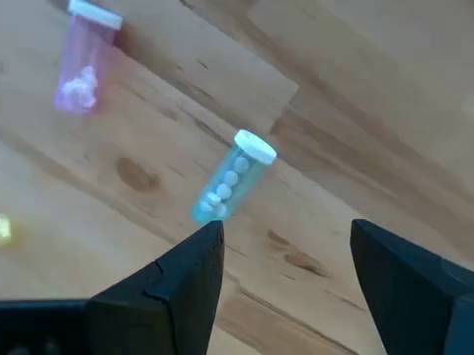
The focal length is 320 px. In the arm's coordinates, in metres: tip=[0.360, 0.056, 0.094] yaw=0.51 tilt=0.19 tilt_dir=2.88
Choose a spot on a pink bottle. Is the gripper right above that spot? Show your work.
Pink bottle: pixel (96, 24)
Where the gripper would land: (299, 170)
Error right in the image ≈ -0.121 m
Error up in the image ≈ 0.087 m
Image right, in the arm's axes = (cos(yaw), sin(yaw)) = (cos(0.51), sin(0.51)) = (0.873, 0.488)
Image up, in the arm's axes = (-sin(yaw), cos(yaw)) = (-0.488, 0.873)
Move = error right * image right + error up * image up = -0.121 * (0.873, 0.488) + 0.087 * (-0.488, 0.873) = (-0.148, 0.017) m
Goal = tip + move = (0.360, 0.056) + (-0.148, 0.017) = (0.212, 0.073) m
Distance to move = sqrt((-0.148)^2 + 0.017^2) = 0.149 m
Lined up (within 0.02 m)? 0.149 >= 0.02, so no
